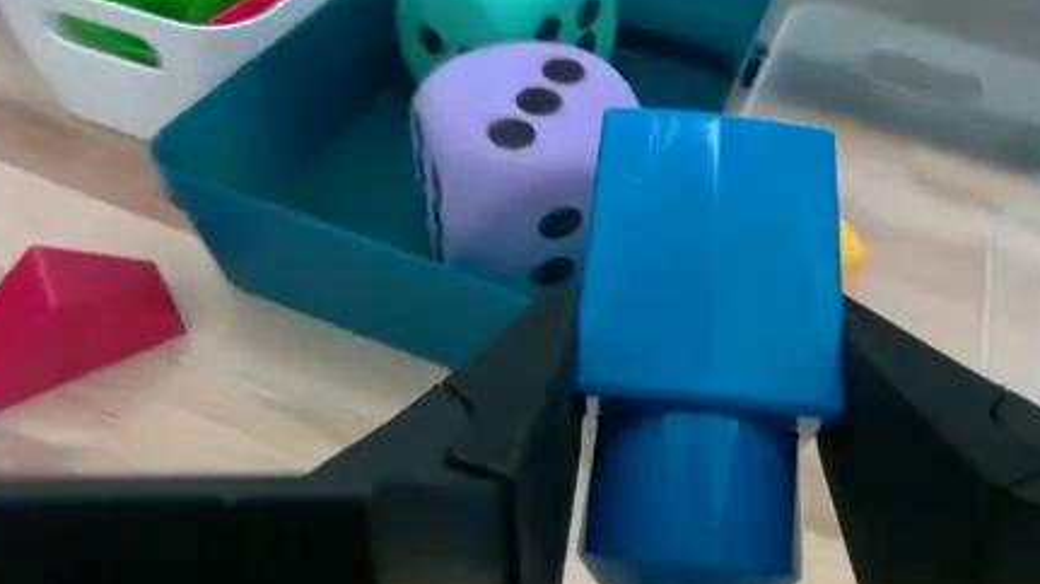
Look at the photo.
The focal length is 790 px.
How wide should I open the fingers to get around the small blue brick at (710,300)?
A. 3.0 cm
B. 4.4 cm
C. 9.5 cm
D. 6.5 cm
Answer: A
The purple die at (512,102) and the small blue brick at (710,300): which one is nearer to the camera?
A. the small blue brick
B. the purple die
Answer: A
